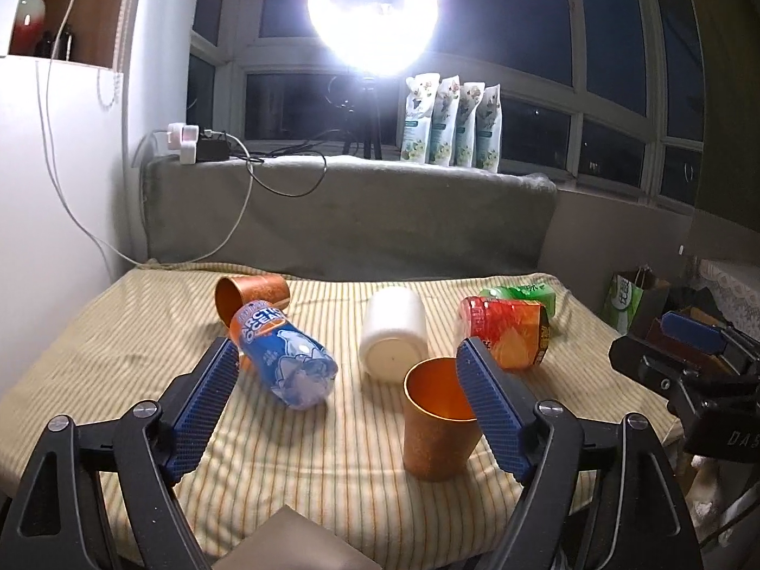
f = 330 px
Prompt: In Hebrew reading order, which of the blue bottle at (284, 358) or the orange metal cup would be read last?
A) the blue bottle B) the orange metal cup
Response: A

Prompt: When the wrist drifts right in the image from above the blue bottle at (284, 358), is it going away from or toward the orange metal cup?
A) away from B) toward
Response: B

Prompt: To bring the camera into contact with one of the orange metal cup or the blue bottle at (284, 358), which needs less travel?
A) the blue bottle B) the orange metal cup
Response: B

